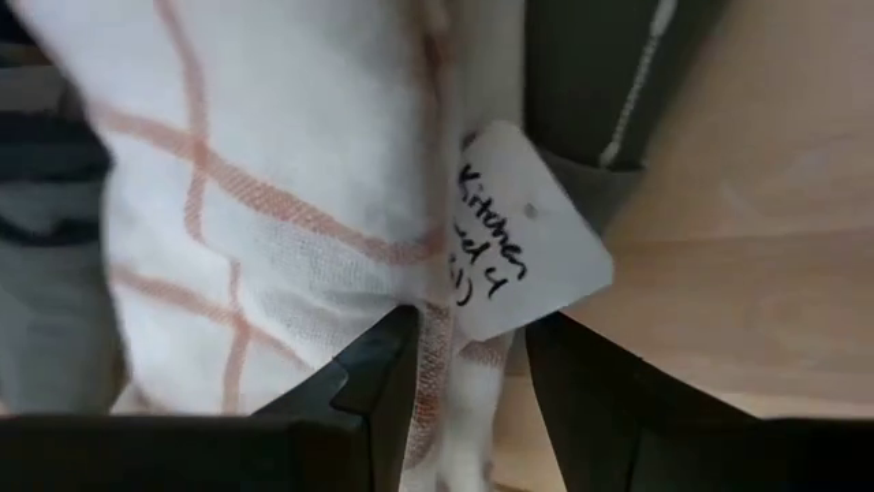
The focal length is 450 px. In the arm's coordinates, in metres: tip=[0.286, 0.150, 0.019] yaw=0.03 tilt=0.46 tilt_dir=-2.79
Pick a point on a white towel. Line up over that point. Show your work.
White towel: pixel (440, 347)
Spot straight below the gripper: (478, 323)
Offset right in the image ≈ -0.008 m
Offset up in the image ≈ -0.006 m
Image right, in the arm's axes = (cos(yaw), sin(yaw)) = (cos(0.03), sin(0.03)) = (1.000, 0.030)
Image up, in the arm's axes = (-sin(yaw), cos(yaw)) = (-0.030, 1.000)
Move = offset right × image right + offset up × image up = -0.008 × (1.000, 0.030) + (-0.006) × (-0.030, 1.000) = (-0.008, -0.006) m
Target = tip + move = (0.286, 0.150) + (-0.008, -0.006) = (0.278, 0.144) m
Distance to move = √((-0.008)² + (-0.006)²) = 0.010 m
Already lined up (within 0.02 m)? 0.010 < 0.02, so yes
